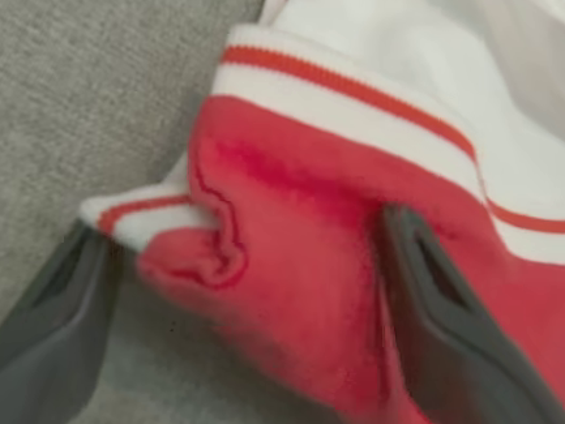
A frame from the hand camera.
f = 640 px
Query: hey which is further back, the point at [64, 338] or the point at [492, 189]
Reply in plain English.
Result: That's the point at [492, 189].
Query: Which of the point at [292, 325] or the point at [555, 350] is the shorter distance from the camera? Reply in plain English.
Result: The point at [292, 325], by the look of it.
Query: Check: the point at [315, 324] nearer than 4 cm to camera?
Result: no
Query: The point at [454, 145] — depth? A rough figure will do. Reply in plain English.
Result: About 12 cm.
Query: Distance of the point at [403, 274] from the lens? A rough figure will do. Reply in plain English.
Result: Looks like 9 cm.
